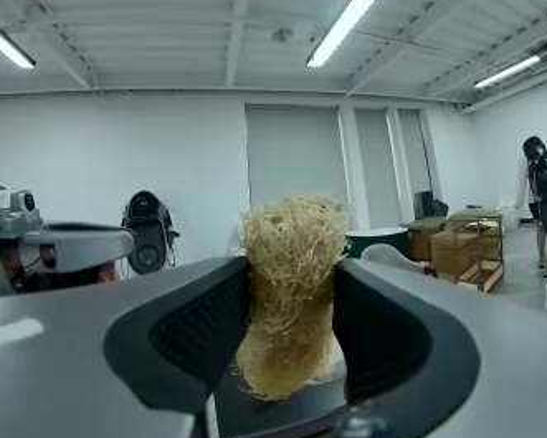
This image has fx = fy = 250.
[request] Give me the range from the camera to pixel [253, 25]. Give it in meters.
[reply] approx. 1.894 meters
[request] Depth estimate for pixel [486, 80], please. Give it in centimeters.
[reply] approx. 260.2 centimeters
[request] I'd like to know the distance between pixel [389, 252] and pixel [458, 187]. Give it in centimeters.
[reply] approx. 353.2 centimeters
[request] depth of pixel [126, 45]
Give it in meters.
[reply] approx. 2.028 meters
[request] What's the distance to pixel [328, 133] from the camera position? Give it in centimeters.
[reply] approx. 357.9 centimeters
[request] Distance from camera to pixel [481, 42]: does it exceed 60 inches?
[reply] yes
